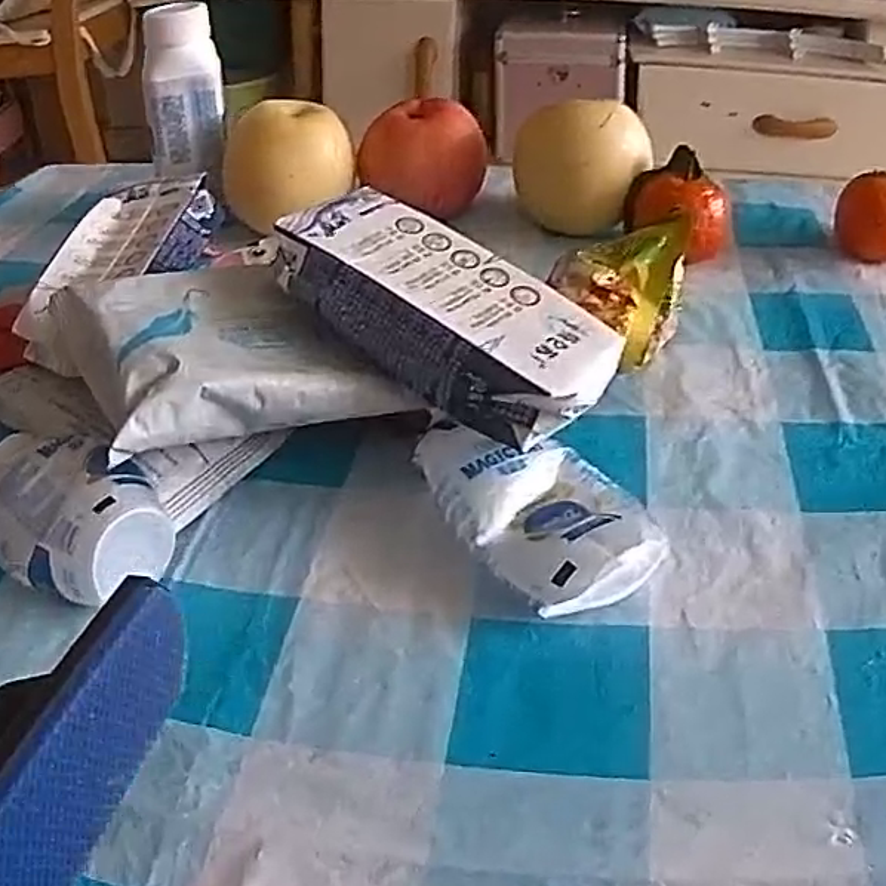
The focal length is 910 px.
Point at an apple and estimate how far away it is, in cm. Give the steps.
Location: (424, 148)
Edge pixels: (372, 124), (483, 177)
Span in pixels = √((483 − 372)² + (177 − 124)²) = 123 px
Physical span ≈ 7.2 cm
Depth = focal length × physical span ÷ span in pixels = 910 × 7.2 ÷ 123 = 53.3 cm
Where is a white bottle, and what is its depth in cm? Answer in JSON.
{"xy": [185, 68], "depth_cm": 48.3}
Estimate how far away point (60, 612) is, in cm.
26.2
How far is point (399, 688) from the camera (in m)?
0.248
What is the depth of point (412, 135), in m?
0.508
